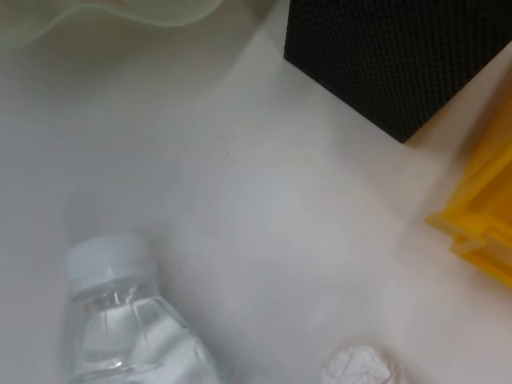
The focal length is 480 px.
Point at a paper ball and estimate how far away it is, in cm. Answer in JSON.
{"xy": [360, 369], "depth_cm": 20.4}
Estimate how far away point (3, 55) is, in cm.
23.2
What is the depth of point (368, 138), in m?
0.224
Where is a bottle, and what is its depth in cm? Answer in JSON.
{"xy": [129, 321], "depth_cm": 18.7}
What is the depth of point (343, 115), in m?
0.226
